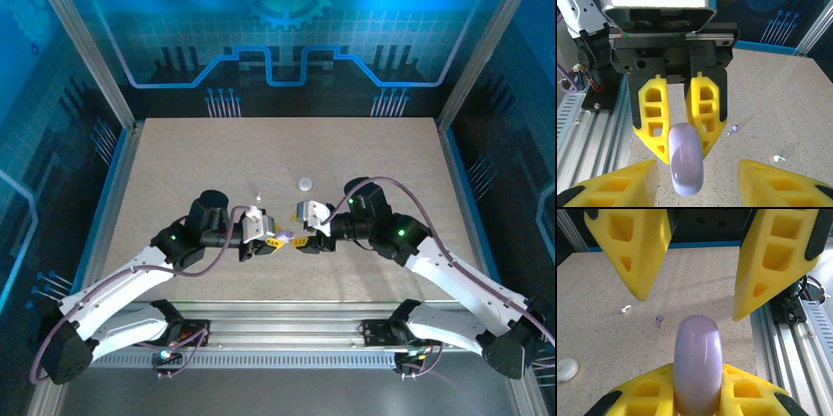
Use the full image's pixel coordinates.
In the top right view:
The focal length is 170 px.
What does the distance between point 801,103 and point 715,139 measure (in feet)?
1.753

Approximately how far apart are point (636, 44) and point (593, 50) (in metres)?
0.279

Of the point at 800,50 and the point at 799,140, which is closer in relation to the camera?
the point at 799,140

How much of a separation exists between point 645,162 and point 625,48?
75 mm

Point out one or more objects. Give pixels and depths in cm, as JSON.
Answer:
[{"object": "lavender earbud", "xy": [733, 129], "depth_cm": 42.6}, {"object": "whitish earbud", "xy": [777, 158], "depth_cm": 39.1}]

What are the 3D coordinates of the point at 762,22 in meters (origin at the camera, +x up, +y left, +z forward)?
(0.340, -0.272, 0.686)

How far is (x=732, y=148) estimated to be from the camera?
1.308 feet

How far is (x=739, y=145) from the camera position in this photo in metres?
0.408

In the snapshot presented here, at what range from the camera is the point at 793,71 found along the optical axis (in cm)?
65.0

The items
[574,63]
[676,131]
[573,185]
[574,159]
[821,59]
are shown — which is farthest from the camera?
[821,59]

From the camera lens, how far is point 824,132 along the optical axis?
0.482 metres

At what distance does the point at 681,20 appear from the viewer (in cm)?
7.5

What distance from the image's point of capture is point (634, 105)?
0.113 meters

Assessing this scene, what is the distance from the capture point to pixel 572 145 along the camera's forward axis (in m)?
0.337

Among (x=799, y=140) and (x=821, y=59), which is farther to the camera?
(x=821, y=59)

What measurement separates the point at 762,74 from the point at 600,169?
55.6 centimetres

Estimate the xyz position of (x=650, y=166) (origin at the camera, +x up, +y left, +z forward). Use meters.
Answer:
(-0.029, 0.022, 0.079)

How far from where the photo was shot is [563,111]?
0.379 m
